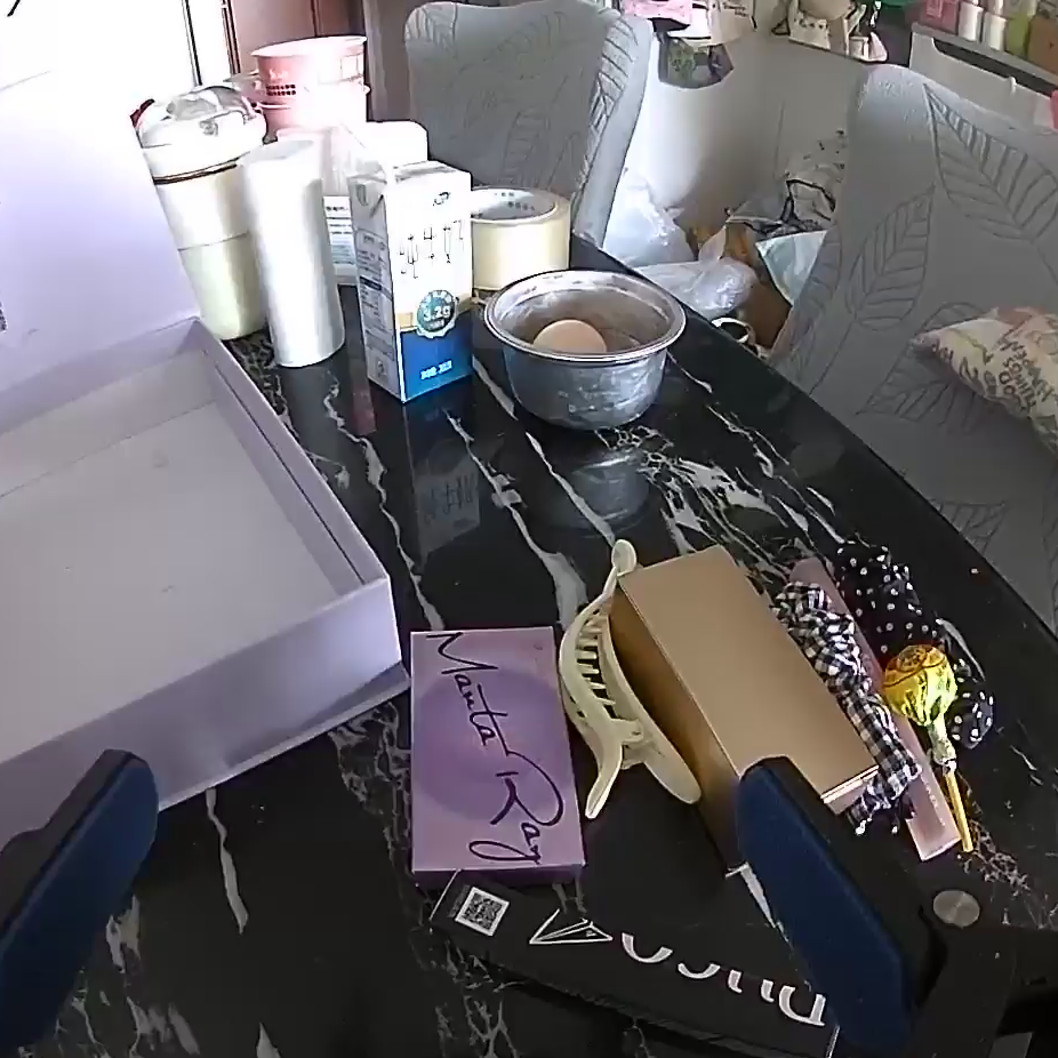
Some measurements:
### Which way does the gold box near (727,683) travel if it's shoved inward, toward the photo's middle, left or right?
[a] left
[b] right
a

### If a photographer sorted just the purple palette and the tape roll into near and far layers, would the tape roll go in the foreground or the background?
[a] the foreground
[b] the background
b

